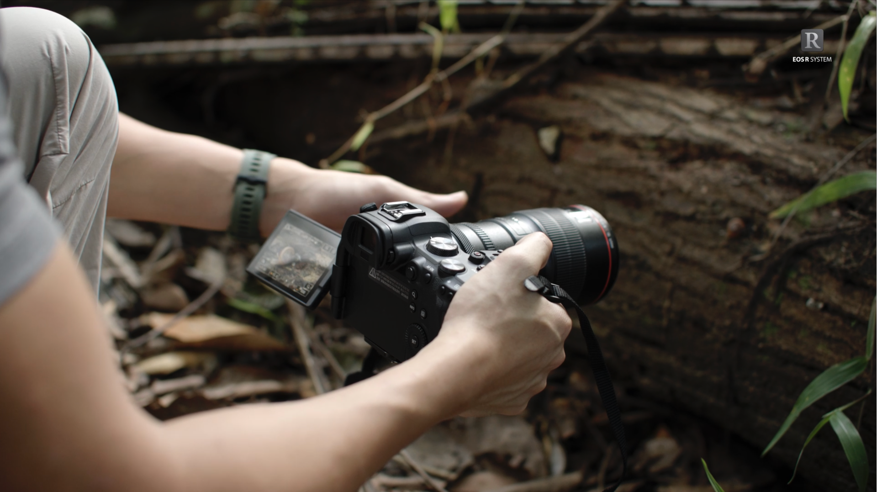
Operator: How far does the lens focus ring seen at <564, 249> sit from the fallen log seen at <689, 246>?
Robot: 167 millimetres
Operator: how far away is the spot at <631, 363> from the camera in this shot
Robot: 723 millimetres
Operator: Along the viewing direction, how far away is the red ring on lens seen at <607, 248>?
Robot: 577 millimetres
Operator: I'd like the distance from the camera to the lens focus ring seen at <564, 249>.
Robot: 559 millimetres
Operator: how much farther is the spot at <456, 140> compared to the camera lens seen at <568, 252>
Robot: 279 millimetres
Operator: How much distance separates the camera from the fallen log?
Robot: 659 millimetres
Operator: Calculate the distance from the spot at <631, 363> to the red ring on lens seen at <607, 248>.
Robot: 197 millimetres
